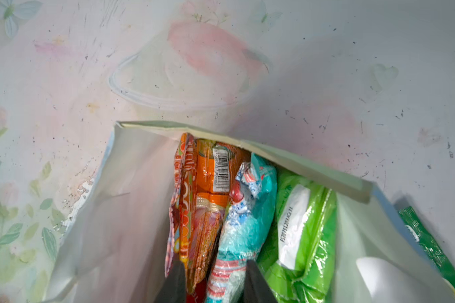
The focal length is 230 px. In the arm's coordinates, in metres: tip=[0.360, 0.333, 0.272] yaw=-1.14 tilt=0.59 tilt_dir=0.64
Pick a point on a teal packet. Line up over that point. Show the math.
Teal packet: at (246, 232)
Spot straight below the gripper: (232, 197)
Gap right in the image ≈ 0.016 m
Gap up in the image ≈ -0.002 m
Image right, in the arm's axes = (cos(yaw), sin(yaw)) = (cos(-1.14), sin(-1.14)) = (0.418, -0.909)
Image up, in the arm's axes = (-sin(yaw), cos(yaw)) = (0.909, 0.418)
Move = gap right × image right + gap up × image up = 0.016 × (0.418, -0.909) + (-0.002) × (0.909, 0.418) = (0.005, -0.015) m
Target = tip + move = (0.360, 0.333) + (0.005, -0.015) = (0.365, 0.318) m
Length of the move = √(0.005² + (-0.015)²) = 0.016 m
Lined up before the move (within 0.02 m)? 0.016 < 0.02, so yes
